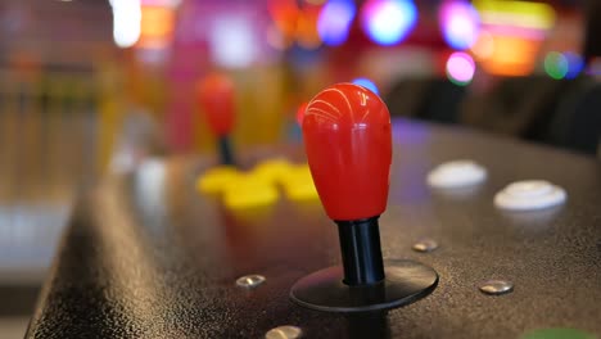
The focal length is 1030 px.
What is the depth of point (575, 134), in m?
0.78
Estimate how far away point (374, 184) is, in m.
0.38
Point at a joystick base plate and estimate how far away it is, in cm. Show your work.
Position in the image: (365, 295)
Edge pixels: (290, 295), (437, 281)
Size in pixels = sqrt((437 - 290)^2 + (295 - 281)^2) = 148 px
Real size: about 5.4 cm
Depth = focal length * real size / size in pixels = 1030 * 5.4 / 148 = 37.6 cm
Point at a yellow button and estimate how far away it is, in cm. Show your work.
Position in the image: (249, 193)
Edge pixels: (224, 194), (276, 190)
Size in pixels = sqrt((276 - 224)^2 + (194 - 190)^2) = 52 px
Real size: about 3.0 cm
Depth = focal length * real size / size in pixels = 1030 * 3.0 / 52 = 59.4 cm
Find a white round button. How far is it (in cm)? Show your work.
Position in the image: (529, 195)
Edge pixels: (495, 198), (565, 193)
Size in pixels = sqrt((565 - 495)^2 + (198 - 193)^2) = 70 px
Real size: about 3.3 cm
Depth = focal length * real size / size in pixels = 1030 * 3.3 / 70 = 48.6 cm
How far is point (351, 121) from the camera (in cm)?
37.7
